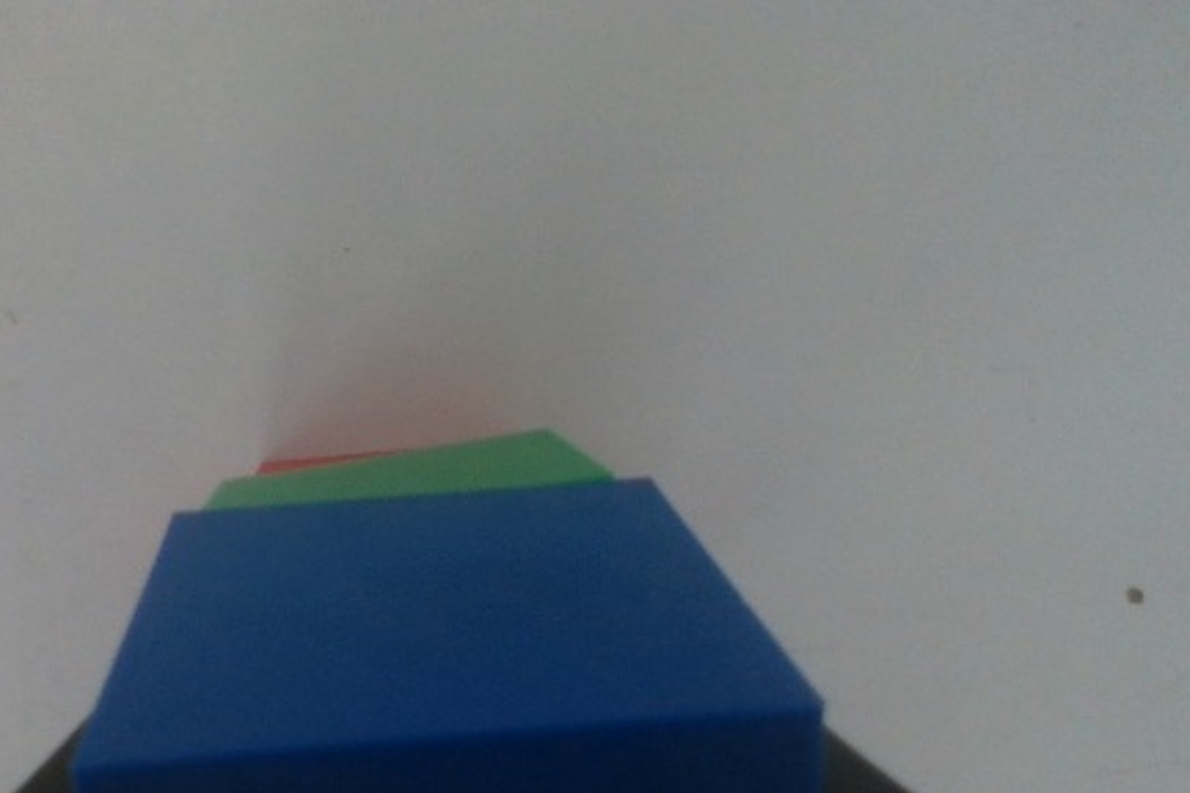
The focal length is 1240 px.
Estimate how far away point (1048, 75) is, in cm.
23.2
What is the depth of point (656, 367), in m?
0.236
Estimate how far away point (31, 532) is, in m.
0.236
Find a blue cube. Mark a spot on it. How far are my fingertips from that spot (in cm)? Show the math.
Where the fingertips would meet: at (468, 779), depth ~ 11.9 cm
Blue cube: at (450, 758), depth ~ 10.2 cm
Forward = object depth - fingertip depth = 10.2 - 11.9 = -1.7 cm
Right of the fingertips ~ -0.2 cm
Down from the fingertips ~ -0.6 cm
Distance = sqrt(forward**2 + right**2 + down**2) = sqrt((-1.7)**2 + (-0.2)**2 + (-0.6)**2) = 1.8 cm
